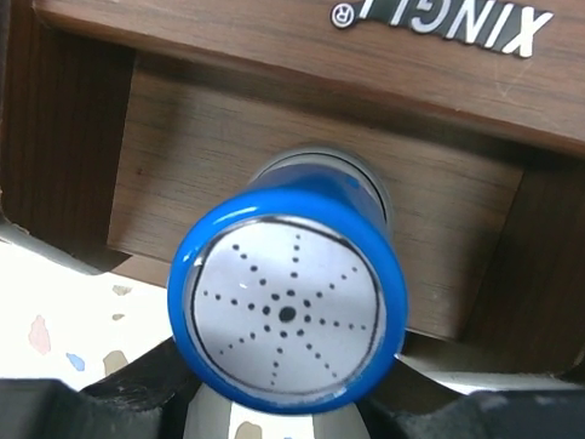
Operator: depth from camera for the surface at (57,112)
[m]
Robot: approximately 0.087 meters
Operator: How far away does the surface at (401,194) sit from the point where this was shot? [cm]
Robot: approximately 11.1 centimeters
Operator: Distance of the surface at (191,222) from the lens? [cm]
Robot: approximately 11.6 centimeters
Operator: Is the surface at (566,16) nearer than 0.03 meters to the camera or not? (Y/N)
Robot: N
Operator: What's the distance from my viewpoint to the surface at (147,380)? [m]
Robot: approximately 0.077 meters
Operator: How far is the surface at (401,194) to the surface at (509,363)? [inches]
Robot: approximately 1.7 inches
